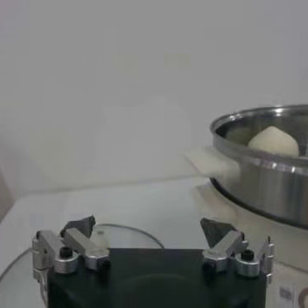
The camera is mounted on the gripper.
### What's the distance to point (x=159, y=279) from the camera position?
0.137 meters

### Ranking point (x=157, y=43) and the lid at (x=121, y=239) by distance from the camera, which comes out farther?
point (x=157, y=43)

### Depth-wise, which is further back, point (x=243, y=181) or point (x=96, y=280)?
point (x=243, y=181)

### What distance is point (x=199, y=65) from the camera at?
0.655 meters

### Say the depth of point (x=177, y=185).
0.698 meters

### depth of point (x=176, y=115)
0.689 meters

